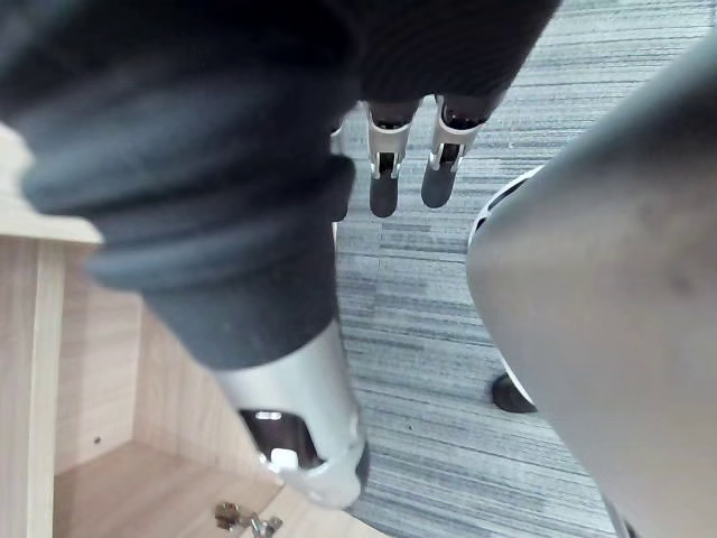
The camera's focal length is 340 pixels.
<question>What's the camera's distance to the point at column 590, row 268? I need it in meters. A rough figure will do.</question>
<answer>0.10 meters.</answer>
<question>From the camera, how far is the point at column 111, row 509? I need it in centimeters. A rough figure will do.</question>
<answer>51 centimeters.</answer>
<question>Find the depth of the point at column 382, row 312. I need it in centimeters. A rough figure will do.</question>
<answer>63 centimeters.</answer>
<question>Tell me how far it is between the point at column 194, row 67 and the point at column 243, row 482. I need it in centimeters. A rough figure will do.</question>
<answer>71 centimeters.</answer>
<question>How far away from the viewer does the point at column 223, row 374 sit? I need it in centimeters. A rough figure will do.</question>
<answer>6 centimeters.</answer>
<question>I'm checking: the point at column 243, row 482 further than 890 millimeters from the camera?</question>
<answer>No.</answer>
